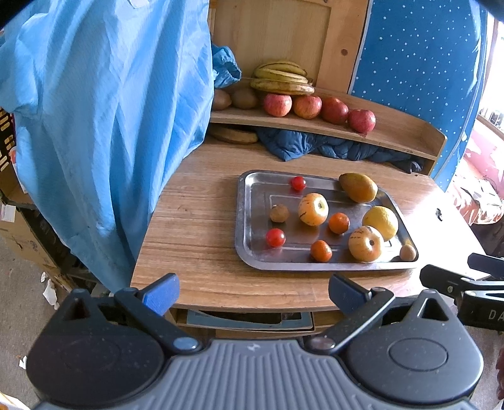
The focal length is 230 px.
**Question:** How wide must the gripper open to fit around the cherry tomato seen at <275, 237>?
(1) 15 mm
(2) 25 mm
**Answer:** 2

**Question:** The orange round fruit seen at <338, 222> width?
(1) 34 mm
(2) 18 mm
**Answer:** 1

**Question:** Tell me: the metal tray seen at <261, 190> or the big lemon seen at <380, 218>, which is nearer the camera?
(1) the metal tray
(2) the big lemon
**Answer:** 2

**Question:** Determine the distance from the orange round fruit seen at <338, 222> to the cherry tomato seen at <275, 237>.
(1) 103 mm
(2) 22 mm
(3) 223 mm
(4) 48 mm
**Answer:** 1

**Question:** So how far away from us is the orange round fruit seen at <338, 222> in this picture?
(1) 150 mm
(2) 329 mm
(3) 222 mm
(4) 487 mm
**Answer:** 2

